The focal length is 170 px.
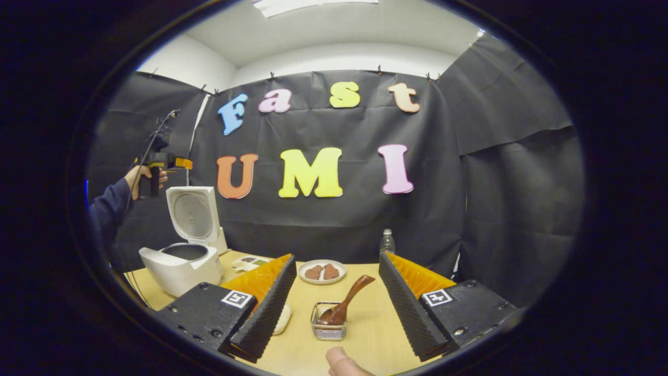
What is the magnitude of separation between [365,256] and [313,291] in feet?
1.397

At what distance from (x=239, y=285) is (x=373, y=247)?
84.5 cm

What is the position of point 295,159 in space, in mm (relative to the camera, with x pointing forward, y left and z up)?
(915, 231, 211)

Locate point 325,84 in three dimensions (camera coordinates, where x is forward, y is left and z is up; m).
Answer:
(0.940, 0.072, 0.847)

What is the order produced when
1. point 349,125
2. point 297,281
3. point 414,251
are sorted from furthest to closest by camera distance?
point 349,125 > point 414,251 > point 297,281

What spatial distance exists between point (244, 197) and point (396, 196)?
2.807ft

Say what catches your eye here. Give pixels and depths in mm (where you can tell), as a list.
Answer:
- wire chopstick holder (329, 330)
- plate (323, 271): 638 mm
- bottle (386, 243): 574 mm
- wooden spoon (344, 303): 282 mm
- counter (365, 323)
- rice cooker (182, 260)

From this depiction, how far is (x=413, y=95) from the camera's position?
2.943ft

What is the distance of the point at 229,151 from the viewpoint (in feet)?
2.941

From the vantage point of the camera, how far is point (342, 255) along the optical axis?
843 mm

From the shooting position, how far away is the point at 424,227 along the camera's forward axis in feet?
2.659

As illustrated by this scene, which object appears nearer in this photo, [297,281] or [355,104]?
[297,281]

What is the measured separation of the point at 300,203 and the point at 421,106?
104.4cm

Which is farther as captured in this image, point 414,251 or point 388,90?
point 388,90

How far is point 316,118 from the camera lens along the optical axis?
925 mm

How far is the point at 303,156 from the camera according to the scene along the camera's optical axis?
915 millimetres

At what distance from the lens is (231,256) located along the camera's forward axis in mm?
712

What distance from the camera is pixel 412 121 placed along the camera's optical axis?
867 mm
